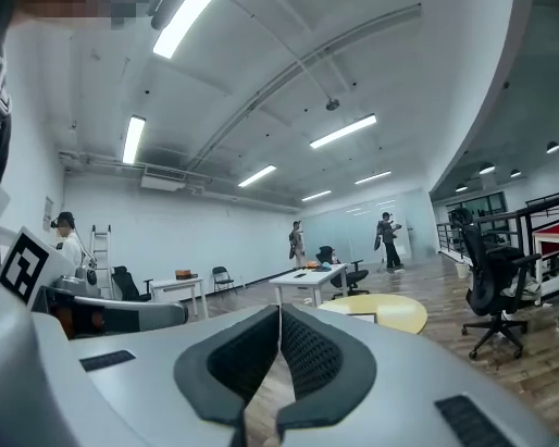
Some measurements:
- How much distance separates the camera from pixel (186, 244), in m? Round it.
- 4.08 m.
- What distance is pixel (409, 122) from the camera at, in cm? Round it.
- 321 cm.
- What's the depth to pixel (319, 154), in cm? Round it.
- 480 cm.
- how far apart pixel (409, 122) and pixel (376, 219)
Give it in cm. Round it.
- 347 cm.
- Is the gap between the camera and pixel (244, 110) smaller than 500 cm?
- Yes.
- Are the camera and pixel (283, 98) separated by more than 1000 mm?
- Yes.
